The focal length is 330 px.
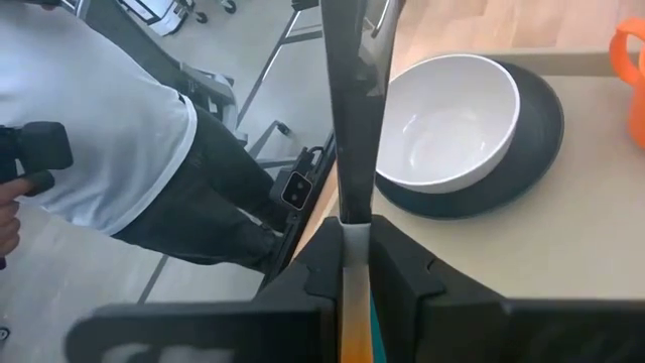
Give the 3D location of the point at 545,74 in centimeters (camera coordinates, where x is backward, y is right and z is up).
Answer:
(-34.8, 24.4, 11.5)

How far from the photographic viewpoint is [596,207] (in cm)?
27.2

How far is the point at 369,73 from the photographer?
77 millimetres

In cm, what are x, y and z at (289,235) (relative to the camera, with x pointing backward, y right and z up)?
(-44.4, -4.4, -7.6)

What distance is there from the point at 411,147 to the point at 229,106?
1.242 m

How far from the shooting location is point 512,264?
0.288 metres

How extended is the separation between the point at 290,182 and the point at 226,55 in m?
2.949

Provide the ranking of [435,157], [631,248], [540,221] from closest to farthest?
1. [631,248]
2. [540,221]
3. [435,157]

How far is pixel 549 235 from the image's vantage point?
28.2cm

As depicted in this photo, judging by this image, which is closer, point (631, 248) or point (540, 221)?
point (631, 248)

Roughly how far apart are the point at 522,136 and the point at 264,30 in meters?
2.855

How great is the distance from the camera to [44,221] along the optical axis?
3.337 metres

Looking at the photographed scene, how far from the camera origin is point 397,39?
0.508 m

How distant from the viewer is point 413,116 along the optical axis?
0.359 metres

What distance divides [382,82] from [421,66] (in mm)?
293

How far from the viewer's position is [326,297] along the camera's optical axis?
58 mm

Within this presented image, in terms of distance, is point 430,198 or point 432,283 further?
point 430,198
